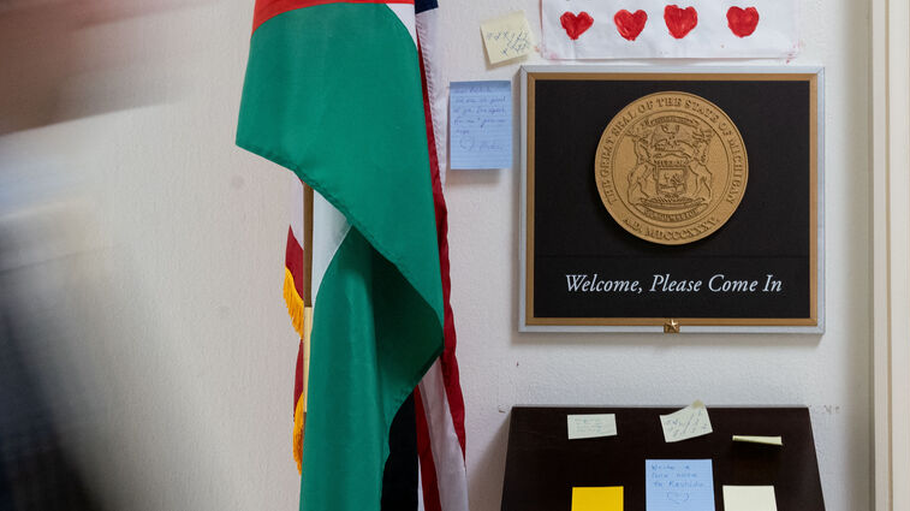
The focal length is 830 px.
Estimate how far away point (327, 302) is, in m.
1.023
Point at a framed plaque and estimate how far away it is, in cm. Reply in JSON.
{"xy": [672, 198], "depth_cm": 137.3}
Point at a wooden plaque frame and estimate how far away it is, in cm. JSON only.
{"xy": [673, 320], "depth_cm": 137.6}
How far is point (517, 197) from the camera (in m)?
1.395
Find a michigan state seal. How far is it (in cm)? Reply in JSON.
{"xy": [671, 167], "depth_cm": 137.7}
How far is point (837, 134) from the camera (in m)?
1.383
